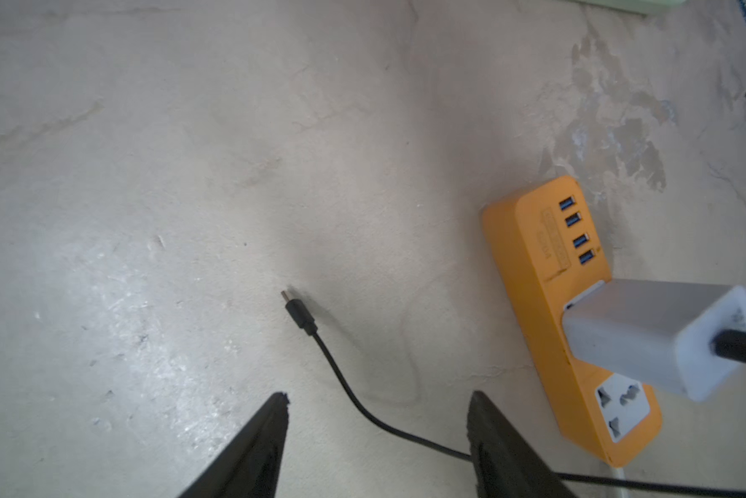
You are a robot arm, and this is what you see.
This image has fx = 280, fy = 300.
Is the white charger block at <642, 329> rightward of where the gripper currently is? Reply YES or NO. YES
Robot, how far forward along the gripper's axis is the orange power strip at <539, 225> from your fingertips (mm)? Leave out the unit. 86
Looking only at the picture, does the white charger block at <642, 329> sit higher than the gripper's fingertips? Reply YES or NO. YES
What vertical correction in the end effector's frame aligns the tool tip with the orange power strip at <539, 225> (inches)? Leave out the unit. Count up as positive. +1.1
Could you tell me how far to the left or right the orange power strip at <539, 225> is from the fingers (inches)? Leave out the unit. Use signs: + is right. +3.5
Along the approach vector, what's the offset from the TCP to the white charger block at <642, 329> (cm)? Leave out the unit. 3.5
